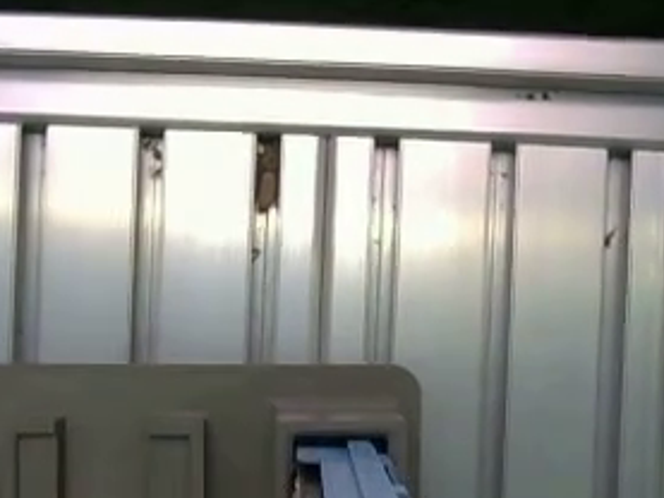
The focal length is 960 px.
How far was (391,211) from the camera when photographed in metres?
0.33

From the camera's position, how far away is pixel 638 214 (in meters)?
0.33

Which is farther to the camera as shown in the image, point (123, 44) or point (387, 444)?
point (123, 44)

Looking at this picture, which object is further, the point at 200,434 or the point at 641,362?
the point at 641,362

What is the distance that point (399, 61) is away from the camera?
0.33 meters

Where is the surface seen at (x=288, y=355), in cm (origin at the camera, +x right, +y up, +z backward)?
(-1.5, -3.6, -32.2)

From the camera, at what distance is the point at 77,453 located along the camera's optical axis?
30.6cm

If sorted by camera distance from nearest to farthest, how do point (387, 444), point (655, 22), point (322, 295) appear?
point (387, 444), point (322, 295), point (655, 22)

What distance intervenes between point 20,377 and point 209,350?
2.47 inches

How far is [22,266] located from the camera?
0.32 m

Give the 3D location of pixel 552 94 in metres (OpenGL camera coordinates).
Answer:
(0.075, 0.052, -0.333)

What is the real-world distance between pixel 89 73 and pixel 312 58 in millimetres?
76

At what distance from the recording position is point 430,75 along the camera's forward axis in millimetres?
331

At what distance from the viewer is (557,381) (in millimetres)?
325

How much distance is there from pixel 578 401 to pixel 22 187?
20.4 cm

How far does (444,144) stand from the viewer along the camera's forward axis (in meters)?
0.33

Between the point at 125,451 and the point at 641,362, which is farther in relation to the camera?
the point at 641,362

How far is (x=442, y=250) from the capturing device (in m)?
0.33

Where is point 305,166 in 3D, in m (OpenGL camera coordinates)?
(-0.009, 0.028, -0.328)

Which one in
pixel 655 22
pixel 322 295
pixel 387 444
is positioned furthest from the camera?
pixel 655 22

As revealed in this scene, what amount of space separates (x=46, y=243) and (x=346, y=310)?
10.4 centimetres

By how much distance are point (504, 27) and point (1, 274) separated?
95.3cm

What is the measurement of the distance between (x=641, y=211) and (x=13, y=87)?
0.22m
